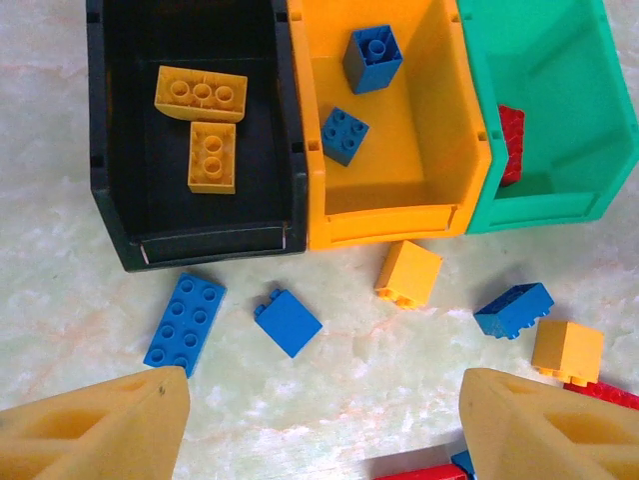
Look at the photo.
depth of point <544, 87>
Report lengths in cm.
roughly 34.5 cm
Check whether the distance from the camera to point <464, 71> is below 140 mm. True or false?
false
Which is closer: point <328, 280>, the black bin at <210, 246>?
the black bin at <210, 246>
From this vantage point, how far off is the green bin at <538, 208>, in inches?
roughly 11.7 in
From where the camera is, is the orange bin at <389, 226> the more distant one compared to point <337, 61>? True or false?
false
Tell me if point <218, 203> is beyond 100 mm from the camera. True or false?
true
